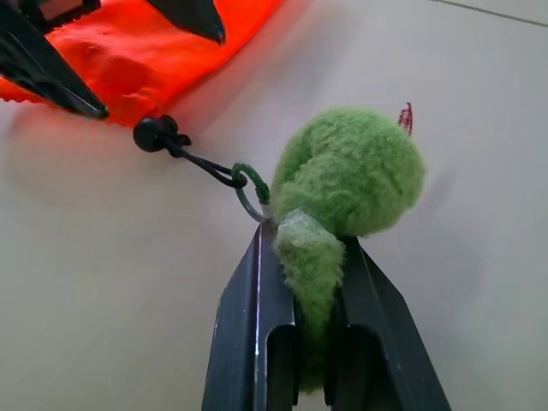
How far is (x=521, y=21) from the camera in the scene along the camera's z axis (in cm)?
21.3

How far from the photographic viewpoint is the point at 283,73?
0.694 feet

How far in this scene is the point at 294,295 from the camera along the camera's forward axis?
61mm

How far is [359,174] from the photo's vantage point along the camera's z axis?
7.3cm

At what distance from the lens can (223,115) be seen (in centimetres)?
19.6

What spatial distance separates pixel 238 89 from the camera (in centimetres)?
20.8

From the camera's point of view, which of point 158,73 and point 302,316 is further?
point 158,73

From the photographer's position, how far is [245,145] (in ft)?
0.586

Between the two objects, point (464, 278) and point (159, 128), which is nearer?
point (464, 278)

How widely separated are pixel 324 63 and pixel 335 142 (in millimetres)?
154

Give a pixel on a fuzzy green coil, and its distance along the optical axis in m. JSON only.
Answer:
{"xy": [351, 171], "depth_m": 0.073}

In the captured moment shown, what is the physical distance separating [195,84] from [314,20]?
0.100m

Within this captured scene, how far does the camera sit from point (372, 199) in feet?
0.241

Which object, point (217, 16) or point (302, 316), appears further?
point (217, 16)

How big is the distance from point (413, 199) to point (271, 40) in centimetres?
19.1

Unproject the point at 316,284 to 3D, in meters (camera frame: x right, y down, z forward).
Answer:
(0.008, 0.014, 0.061)

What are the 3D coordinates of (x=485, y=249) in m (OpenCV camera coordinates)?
(0.083, 0.017, 0.128)

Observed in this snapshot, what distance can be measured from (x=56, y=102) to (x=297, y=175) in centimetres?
11.5
